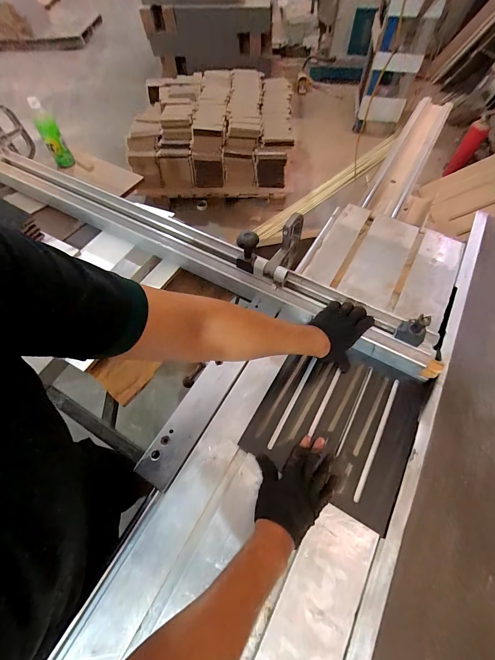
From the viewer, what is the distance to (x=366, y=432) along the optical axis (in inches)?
23.00

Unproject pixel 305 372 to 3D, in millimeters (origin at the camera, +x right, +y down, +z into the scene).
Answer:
(125, 91, 627)

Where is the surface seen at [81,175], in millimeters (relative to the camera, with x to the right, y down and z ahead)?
(-600, -560, 1053)

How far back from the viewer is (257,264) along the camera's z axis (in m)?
0.669

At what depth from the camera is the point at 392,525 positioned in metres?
0.507

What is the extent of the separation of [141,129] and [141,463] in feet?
7.256

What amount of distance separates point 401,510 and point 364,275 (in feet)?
1.768

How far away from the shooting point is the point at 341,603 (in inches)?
18.15

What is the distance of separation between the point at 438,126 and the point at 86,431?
5.885 ft

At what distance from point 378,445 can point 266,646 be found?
1.194 ft

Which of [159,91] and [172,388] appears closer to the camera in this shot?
[172,388]

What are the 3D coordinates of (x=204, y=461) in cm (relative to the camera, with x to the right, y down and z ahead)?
(-8.3, 25.3, 56.0)

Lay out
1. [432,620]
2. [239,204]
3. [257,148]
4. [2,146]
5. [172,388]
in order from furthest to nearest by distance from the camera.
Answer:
1. [239,204]
2. [257,148]
3. [172,388]
4. [2,146]
5. [432,620]

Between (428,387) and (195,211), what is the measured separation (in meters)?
2.187

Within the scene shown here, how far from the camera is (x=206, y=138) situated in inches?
74.70

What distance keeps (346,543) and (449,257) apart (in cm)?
75.9

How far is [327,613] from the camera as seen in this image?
45.5 centimetres

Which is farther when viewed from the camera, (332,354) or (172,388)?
(172,388)

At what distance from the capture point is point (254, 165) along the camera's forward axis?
2065 mm

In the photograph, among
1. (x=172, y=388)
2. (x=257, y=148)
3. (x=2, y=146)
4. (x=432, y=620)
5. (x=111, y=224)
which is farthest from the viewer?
(x=257, y=148)

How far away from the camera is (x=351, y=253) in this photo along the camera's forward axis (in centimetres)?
83.0

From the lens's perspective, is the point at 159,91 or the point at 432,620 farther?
the point at 159,91

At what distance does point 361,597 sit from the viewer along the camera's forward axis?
1.524 feet
